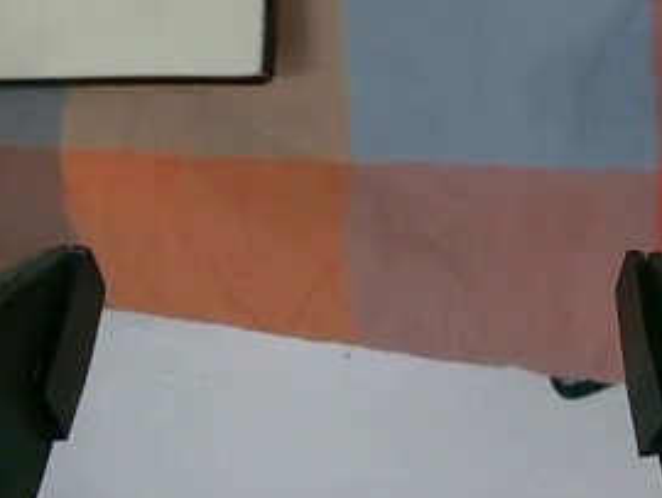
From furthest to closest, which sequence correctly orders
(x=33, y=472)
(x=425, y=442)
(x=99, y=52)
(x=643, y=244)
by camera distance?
(x=425, y=442) > (x=99, y=52) > (x=643, y=244) > (x=33, y=472)

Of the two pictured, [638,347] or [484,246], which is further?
[484,246]

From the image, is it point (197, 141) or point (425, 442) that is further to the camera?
point (425, 442)

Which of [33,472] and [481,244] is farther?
[481,244]

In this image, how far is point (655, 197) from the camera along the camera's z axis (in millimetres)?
261

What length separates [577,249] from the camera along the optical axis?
28.7cm

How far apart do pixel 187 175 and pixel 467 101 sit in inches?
4.02

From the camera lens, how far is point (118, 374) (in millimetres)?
400

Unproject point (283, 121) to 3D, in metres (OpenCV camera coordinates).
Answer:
(-0.015, -0.042, 0.312)

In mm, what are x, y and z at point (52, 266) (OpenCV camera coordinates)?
(-40, 2, 143)

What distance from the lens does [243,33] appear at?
302mm

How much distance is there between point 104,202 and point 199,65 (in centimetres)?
6.8

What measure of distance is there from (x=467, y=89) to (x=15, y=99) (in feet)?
0.545

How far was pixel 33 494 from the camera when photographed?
138mm

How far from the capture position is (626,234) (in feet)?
0.896

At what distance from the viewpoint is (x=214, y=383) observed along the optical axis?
38.3 centimetres

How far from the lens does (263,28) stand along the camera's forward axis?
0.979 ft

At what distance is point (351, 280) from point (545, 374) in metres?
0.070

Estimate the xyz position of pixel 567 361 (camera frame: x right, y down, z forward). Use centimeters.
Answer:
(7.3, 3.4, 29.7)

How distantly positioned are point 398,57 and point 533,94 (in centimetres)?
4.4

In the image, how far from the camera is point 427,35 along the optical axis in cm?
28.3

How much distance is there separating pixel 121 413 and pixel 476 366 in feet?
0.511

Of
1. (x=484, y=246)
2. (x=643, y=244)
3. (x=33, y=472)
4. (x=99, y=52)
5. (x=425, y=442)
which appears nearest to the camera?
(x=33, y=472)
